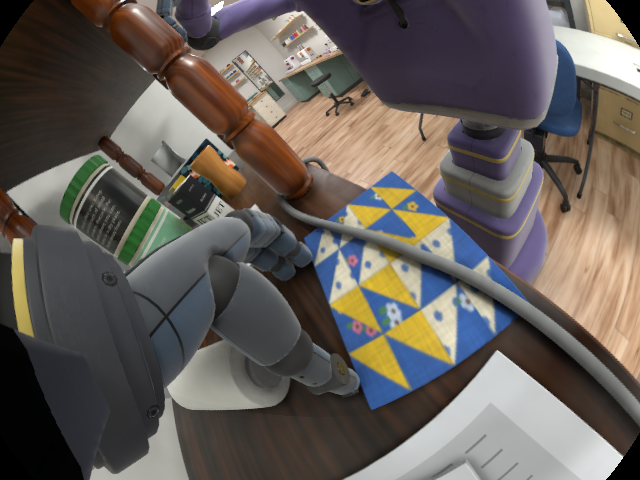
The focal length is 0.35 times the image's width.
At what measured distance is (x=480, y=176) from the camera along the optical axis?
1.608ft

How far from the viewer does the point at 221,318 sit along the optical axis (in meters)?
0.064

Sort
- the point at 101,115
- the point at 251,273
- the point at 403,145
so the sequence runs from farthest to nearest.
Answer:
the point at 403,145 → the point at 101,115 → the point at 251,273

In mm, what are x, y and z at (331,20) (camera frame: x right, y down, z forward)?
(22, -425, 288)

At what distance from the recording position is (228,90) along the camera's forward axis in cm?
15.6

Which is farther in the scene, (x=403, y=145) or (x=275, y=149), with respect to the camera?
(x=403, y=145)

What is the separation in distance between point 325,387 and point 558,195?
1.458 meters

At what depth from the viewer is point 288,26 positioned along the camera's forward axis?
275.3cm

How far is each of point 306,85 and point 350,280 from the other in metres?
4.977

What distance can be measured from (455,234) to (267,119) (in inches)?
194.14

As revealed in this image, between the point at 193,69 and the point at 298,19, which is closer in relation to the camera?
the point at 193,69

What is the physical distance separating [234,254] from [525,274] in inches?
37.29

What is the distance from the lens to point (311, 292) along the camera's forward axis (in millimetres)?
167

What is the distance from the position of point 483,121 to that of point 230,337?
453 mm

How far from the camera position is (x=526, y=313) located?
70 millimetres

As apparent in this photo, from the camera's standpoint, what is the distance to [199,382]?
0.110 m

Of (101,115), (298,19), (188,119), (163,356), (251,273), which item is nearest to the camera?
(163,356)

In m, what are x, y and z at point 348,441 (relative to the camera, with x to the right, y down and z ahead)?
(0.016, 0.113, 0.090)

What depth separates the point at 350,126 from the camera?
7.741 ft

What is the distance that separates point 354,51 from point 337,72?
3.430m

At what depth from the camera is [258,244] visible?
13.5cm

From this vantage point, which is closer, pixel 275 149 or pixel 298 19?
pixel 275 149

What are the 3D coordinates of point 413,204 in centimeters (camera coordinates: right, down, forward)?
(6.8, -2.6, 15.2)
